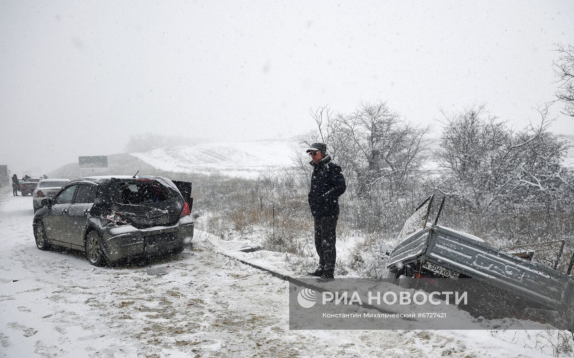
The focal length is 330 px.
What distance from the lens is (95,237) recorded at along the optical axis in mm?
6158

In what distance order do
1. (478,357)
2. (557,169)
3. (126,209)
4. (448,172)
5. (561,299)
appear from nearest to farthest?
(478,357), (561,299), (126,209), (557,169), (448,172)

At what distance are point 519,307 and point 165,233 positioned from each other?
18.3ft

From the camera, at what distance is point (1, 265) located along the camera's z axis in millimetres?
6225

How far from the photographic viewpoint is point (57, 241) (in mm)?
7113

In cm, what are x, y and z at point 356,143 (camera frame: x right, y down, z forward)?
(369, -185, 1746)

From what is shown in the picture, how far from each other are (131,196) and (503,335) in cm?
599

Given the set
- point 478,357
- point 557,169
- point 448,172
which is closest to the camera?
point 478,357

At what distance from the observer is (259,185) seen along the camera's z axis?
21.6 m

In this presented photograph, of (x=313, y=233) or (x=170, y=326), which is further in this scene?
(x=313, y=233)

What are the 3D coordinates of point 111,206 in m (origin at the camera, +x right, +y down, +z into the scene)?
(-3.17, 0.51, 5.96)

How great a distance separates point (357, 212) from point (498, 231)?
14.4 feet

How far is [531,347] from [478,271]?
902 mm

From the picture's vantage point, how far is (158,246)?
6147mm

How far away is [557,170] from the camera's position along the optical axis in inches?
467

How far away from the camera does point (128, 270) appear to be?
5.93m

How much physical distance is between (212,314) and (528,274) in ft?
12.0

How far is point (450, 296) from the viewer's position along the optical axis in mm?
4117

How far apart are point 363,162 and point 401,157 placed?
1.93 meters

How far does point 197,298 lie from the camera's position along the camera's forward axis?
464 centimetres

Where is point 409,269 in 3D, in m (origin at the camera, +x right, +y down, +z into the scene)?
(1.77, 1.31, 4.70)

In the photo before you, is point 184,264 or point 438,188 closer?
point 184,264

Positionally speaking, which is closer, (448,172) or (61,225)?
(61,225)
